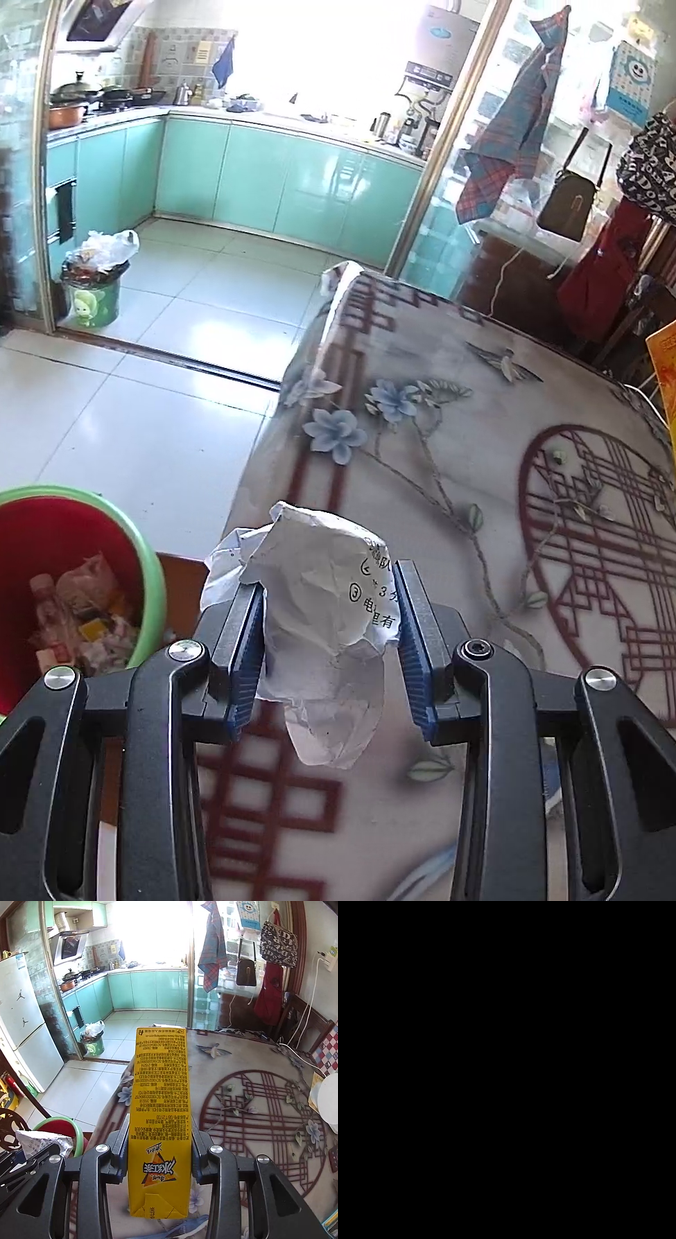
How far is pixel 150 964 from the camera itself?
236.6 cm

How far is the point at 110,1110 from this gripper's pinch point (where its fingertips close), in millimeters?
300

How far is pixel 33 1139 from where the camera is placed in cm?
13.0

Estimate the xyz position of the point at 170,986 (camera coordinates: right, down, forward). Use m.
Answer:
(0.042, -1.326, 2.297)

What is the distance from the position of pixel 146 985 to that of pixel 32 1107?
2.354 meters

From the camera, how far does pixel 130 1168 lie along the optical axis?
0.259ft

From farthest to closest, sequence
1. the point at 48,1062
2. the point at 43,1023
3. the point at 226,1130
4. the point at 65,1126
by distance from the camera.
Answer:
1. the point at 48,1062
2. the point at 43,1023
3. the point at 65,1126
4. the point at 226,1130

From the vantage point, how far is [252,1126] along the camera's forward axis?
346 mm

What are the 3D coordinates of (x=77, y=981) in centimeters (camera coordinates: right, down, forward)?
(-131.9, -132.5, 182.2)

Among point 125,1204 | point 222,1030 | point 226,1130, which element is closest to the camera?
point 125,1204

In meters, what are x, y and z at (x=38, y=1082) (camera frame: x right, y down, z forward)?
(-1.334, 0.110, 1.252)

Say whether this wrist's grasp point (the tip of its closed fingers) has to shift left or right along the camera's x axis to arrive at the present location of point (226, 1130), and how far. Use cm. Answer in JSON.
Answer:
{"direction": "right", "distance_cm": 14.6}

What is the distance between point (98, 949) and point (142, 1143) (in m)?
3.550

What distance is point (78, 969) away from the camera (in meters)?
2.092

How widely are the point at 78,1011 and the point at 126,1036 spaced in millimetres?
761

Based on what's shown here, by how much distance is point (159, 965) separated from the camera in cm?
228.8

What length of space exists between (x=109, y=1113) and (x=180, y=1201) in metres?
0.349

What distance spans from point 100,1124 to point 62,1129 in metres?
0.266

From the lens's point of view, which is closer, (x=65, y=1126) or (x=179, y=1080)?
(x=179, y=1080)

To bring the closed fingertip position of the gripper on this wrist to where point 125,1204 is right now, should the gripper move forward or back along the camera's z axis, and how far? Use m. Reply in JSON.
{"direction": "forward", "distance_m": 0.094}

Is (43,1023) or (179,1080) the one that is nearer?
(179,1080)

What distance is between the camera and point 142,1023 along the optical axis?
2.279 metres

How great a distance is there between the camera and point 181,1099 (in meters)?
0.097

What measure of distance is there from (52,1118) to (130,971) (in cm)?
248.3

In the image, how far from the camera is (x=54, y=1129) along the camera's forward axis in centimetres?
45.7

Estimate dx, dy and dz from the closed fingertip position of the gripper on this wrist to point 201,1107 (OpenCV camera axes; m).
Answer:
(0.092, 0.051, 0.267)

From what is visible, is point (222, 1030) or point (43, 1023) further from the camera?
point (43, 1023)
